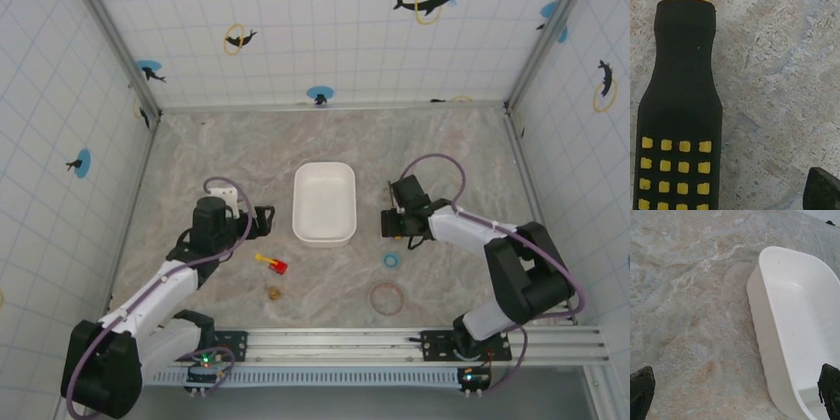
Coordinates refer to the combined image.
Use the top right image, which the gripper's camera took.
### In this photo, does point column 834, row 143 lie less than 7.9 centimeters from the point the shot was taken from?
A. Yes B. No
B.

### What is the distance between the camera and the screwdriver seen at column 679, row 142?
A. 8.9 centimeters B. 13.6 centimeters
A.

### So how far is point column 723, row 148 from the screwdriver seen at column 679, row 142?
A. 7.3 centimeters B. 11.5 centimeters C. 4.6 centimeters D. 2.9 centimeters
D.

